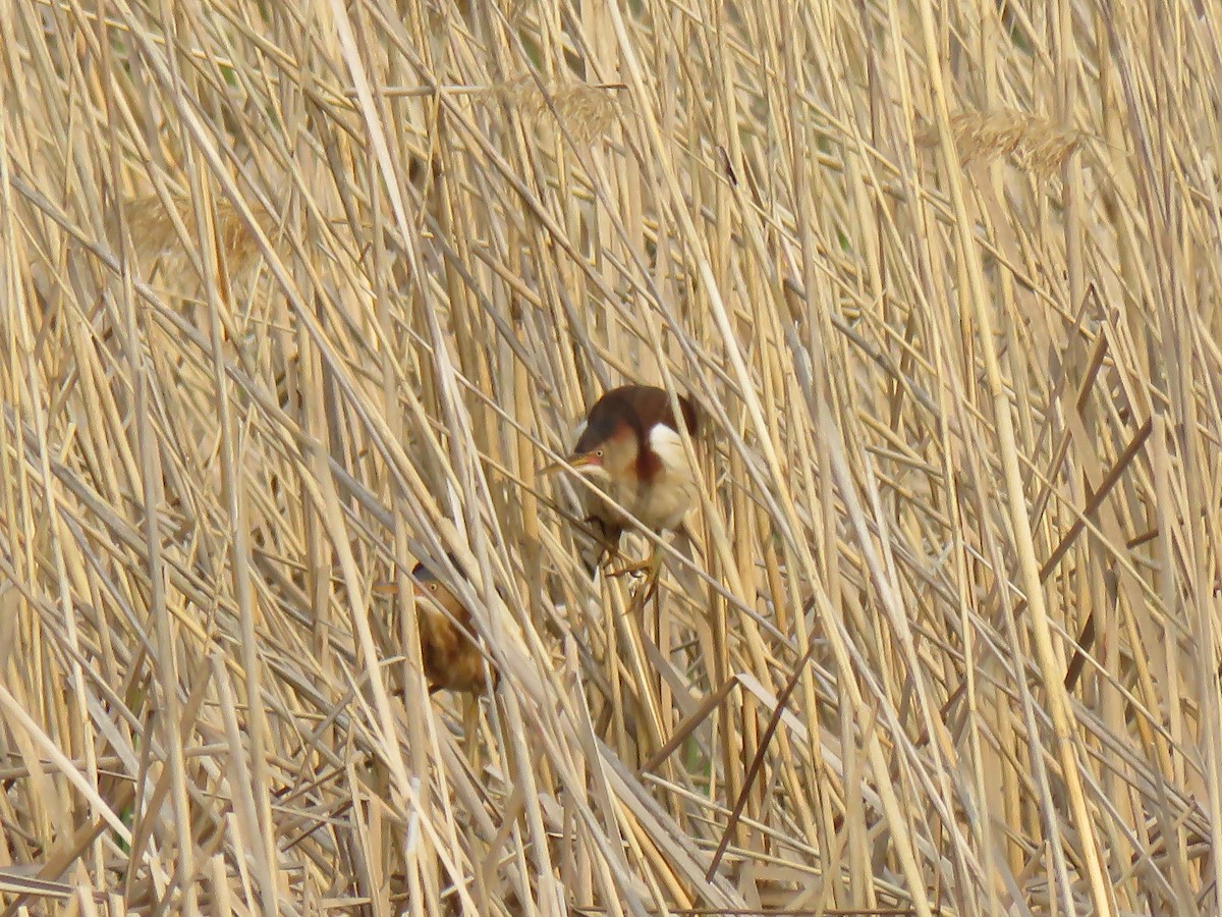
1. The spot at pixel (x=521, y=678) and the spot at pixel (x=445, y=220): which of them is farther from the lens?
the spot at pixel (x=445, y=220)
2. How far back from the lens is the least bittern at (x=634, y=466)?
194 cm
3. What distance is the spot at pixel (x=648, y=405) from the camera at?
191 cm
4. Guess how far the spot at pixel (x=506, y=380) is from the lens.
189 cm
